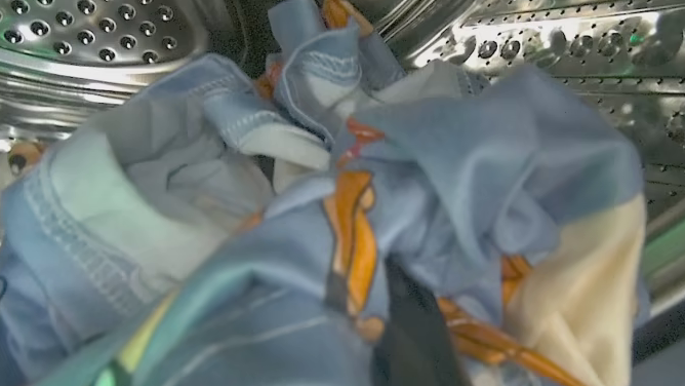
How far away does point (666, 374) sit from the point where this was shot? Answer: 4.9 in.
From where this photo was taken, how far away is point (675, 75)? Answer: 9.2 in.
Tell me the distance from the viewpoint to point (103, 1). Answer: 13.3 in.
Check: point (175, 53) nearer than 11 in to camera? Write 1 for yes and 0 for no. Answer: 0
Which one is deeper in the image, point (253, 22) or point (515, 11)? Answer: Point (253, 22).
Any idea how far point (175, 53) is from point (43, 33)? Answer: 3.3 in.
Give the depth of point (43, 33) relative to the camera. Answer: 13.7 in.
